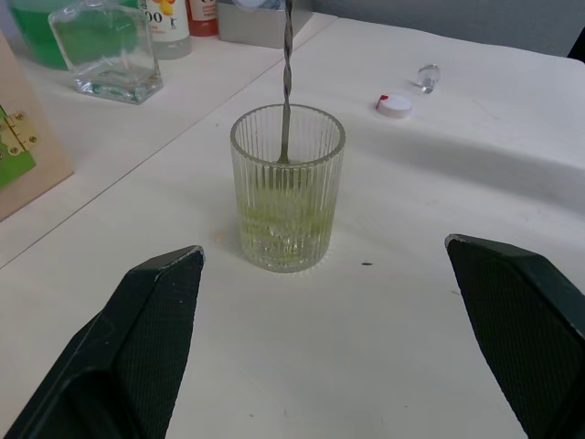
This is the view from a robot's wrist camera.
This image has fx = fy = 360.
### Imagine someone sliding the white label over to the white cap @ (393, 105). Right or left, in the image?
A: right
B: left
A

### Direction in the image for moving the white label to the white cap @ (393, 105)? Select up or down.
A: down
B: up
A

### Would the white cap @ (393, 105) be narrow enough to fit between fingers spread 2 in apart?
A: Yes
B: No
A

